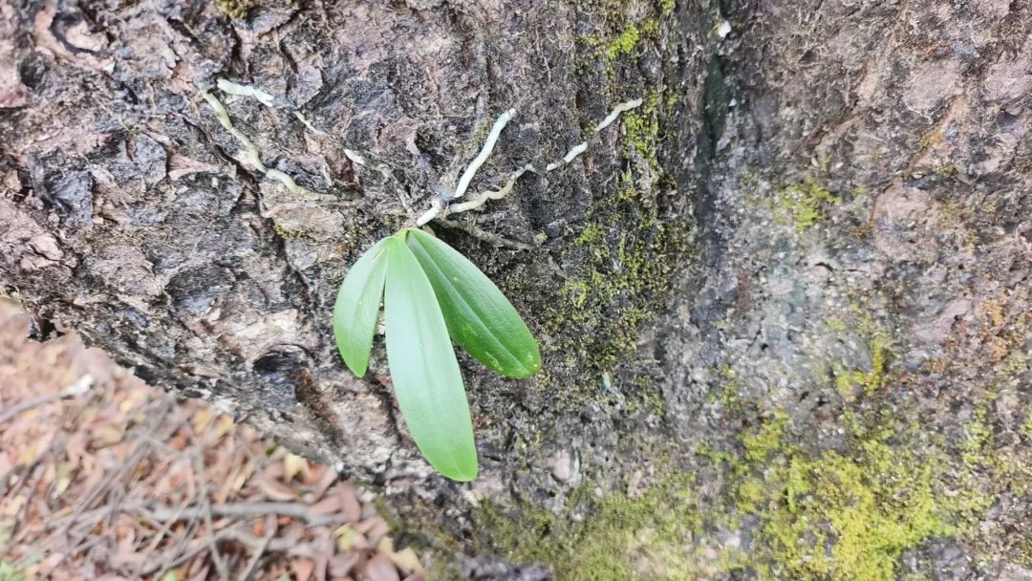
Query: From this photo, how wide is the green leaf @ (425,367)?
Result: 2.0 centimetres.
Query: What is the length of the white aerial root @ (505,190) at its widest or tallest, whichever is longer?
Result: 8.3 centimetres.
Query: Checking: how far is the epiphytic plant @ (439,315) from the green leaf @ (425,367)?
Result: 1.7 centimetres.
